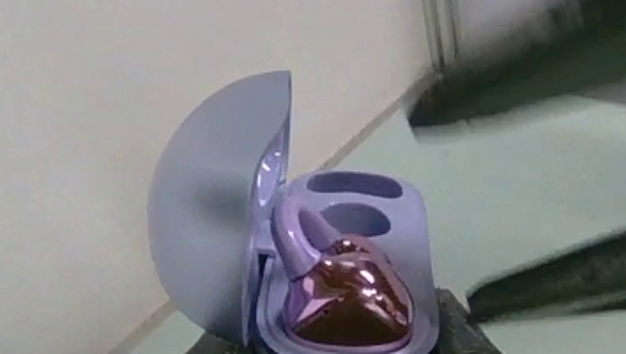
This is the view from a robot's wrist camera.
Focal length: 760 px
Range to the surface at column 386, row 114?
88.9 centimetres
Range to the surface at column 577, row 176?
70.6 centimetres
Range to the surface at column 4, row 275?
59.6 centimetres
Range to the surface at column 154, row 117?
66.8 centimetres
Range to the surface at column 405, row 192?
14.3 centimetres
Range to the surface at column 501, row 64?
10.7 centimetres
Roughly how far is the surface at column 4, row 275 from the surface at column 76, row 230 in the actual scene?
6.6 centimetres
